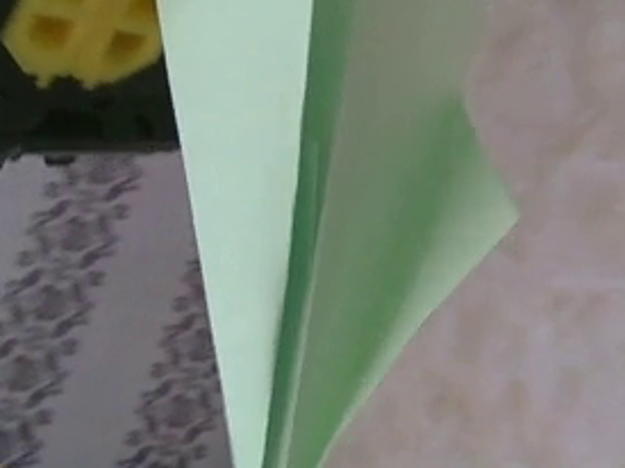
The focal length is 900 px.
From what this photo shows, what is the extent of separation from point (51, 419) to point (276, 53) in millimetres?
665

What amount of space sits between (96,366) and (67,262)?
0.292 ft

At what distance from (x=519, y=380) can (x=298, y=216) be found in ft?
1.035

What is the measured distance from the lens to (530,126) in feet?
1.724

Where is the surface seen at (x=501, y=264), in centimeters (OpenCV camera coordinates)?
(10.8, 1.8, 50.5)

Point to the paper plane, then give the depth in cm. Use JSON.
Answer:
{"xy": [332, 5], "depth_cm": 15.3}

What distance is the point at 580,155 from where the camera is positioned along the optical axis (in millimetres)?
464

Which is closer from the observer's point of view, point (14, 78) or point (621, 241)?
point (14, 78)

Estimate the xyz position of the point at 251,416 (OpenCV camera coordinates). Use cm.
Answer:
(-1.2, 3.6, 18.6)

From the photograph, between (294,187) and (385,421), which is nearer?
(294,187)

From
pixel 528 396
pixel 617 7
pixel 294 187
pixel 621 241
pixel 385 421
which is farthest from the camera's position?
pixel 385 421

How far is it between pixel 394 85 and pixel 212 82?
3.5 centimetres

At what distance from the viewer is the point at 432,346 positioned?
54.8 centimetres

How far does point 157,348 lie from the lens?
0.787 metres

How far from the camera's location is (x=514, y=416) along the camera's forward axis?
446mm

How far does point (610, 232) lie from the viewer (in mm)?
420

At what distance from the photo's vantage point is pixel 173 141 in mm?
235

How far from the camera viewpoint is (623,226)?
16.15 inches
